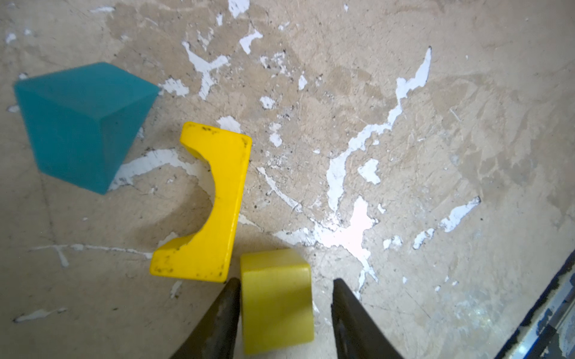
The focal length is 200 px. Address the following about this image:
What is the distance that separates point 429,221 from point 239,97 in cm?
14.8

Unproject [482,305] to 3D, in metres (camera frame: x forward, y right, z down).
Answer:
(0.144, 0.140, 0.086)

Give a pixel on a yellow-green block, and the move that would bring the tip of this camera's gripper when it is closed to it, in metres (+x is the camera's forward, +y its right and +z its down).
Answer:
[275, 298], offset (-0.011, -0.004, -0.004)

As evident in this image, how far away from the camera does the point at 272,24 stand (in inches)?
5.03

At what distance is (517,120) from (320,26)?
18.5 cm

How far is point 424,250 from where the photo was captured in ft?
0.450

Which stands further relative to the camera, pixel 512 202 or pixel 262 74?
pixel 512 202

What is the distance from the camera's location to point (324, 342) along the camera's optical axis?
0.380 feet

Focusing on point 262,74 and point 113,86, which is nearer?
point 113,86

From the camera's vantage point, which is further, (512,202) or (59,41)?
(512,202)

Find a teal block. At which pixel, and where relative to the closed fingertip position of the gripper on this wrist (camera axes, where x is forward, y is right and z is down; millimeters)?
[84,124], offset (-17, -76, -70)

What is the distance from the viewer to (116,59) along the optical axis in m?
0.106

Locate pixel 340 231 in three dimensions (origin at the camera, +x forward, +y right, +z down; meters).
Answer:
(0.125, 0.034, 0.032)

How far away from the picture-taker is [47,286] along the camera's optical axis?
90mm

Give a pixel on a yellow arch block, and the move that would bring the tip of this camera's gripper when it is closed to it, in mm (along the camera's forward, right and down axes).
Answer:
(218, 202), offset (-11, -27, -41)

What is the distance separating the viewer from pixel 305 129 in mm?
126

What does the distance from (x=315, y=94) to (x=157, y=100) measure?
9.1cm

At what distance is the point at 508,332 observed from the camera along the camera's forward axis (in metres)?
0.147

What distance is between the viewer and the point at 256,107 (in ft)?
0.394

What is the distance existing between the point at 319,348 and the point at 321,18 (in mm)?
193
